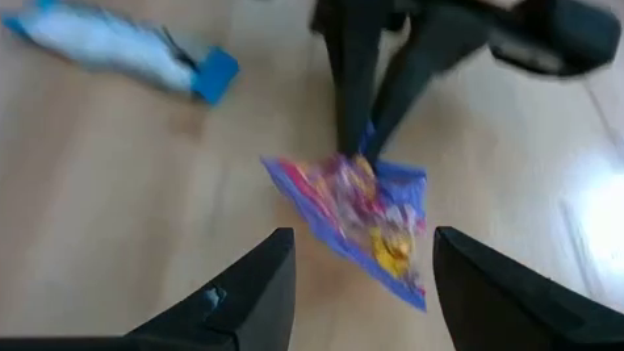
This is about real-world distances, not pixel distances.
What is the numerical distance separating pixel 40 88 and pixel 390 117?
0.15 metres

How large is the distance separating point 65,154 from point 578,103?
0.29m

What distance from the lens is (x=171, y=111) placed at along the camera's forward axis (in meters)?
0.19

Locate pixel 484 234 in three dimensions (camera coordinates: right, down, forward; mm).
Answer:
(80, 27, 195)

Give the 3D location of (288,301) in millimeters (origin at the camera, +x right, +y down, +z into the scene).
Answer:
(-5, 26, 89)

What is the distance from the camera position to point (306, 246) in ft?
0.56

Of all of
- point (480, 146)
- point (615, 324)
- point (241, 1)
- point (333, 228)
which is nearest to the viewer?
point (615, 324)

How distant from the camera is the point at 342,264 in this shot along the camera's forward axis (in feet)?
0.56

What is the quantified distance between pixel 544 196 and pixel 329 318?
0.14 metres

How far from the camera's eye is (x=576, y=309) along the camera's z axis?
2.51 inches

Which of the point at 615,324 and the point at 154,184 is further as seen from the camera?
the point at 154,184

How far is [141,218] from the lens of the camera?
16.2 centimetres

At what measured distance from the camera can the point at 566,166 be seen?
0.23 m

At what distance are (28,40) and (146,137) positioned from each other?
0.242 feet

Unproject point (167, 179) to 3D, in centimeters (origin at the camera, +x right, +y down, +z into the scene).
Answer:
(-5.7, 0.2, 17.4)

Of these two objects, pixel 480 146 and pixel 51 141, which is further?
pixel 480 146

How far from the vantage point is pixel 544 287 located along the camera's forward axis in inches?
2.83

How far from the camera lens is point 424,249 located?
0.599ft

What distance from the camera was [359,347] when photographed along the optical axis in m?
0.15

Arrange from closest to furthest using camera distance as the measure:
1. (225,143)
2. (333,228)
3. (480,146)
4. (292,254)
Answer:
(292,254) → (333,228) → (225,143) → (480,146)

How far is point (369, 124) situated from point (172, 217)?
3.53 inches

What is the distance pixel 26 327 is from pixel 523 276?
5.58 inches

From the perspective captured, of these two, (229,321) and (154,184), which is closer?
(229,321)
